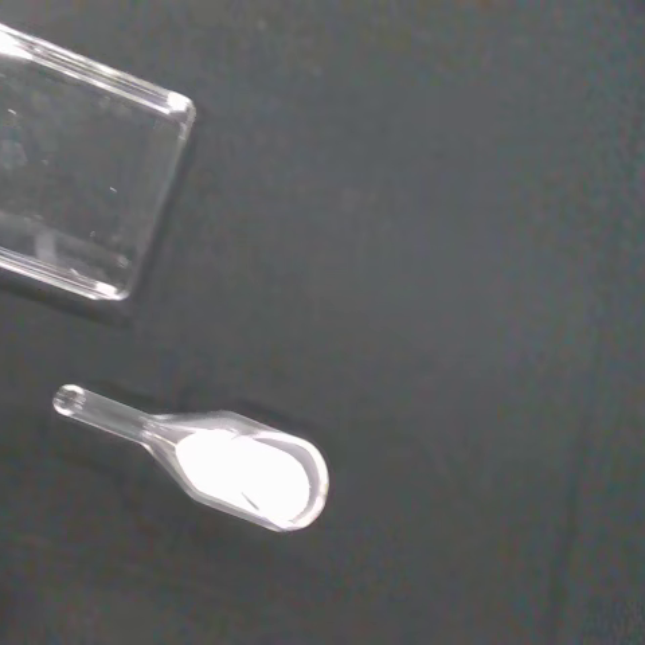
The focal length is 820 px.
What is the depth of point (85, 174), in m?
0.34
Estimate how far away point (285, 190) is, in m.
0.36
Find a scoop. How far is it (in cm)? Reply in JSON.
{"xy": [211, 462], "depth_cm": 30.6}
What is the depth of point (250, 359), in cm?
33.2
